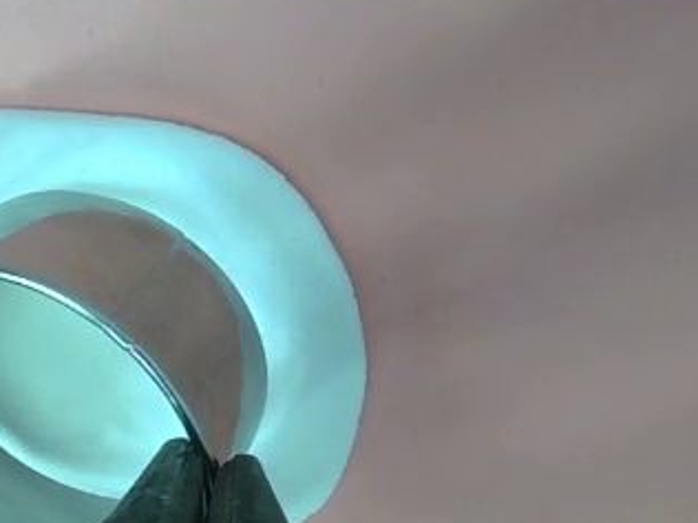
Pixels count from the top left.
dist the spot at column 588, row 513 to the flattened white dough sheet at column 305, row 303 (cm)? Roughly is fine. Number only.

7

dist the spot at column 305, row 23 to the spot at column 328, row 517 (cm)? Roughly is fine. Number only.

10

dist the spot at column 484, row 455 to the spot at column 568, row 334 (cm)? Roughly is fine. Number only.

3

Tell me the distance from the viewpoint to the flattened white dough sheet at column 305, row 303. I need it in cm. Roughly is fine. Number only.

18

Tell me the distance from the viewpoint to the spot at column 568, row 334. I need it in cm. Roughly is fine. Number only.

18

